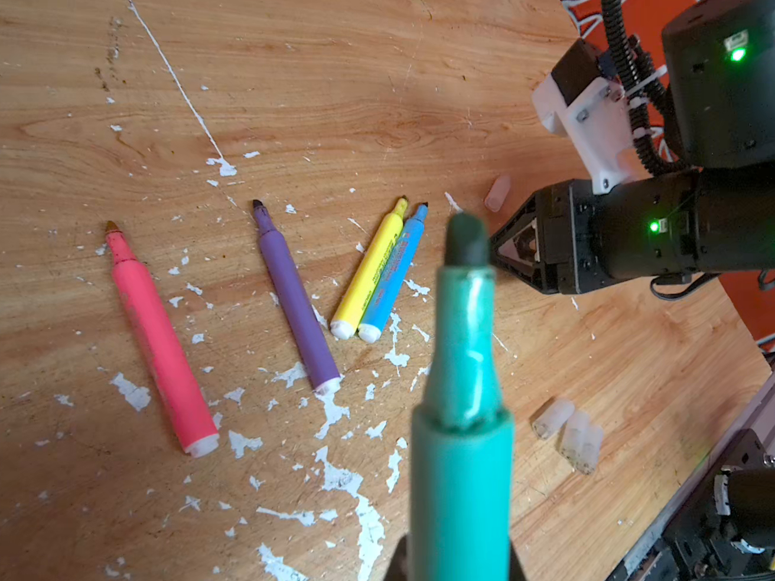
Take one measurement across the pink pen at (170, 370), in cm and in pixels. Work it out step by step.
Actual span ≈ 12.5 cm
Endpoints: (110, 220), (205, 454)
Span in the image = √((205 − 110)² + (454 − 220)²) = 253 px
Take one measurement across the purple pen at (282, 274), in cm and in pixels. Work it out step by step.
Actual span ≈ 12.2 cm
Endpoints: (253, 201), (330, 392)
Span in the image = √((330 − 253)² + (392 − 201)²) = 206 px
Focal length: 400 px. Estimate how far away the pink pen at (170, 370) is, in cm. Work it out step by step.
Distance from the camera = focal length × actual span / span in the image = 400 × 12.5 / 253 = 19.8 cm
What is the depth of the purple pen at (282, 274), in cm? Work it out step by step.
Distance from the camera = focal length × actual span / span in the image = 400 × 12.2 / 206 = 23.7 cm
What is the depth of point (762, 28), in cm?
14.8
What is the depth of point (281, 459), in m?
0.216
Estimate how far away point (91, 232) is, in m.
0.209
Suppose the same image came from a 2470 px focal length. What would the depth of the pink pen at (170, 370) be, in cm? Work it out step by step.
Distance from the camera = focal length × actual span / span in the image = 2470 × 12.5 / 253 = 122.0 cm
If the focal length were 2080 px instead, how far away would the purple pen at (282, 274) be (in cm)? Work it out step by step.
Distance from the camera = focal length × actual span / span in the image = 2080 × 12.2 / 206 = 123.2 cm
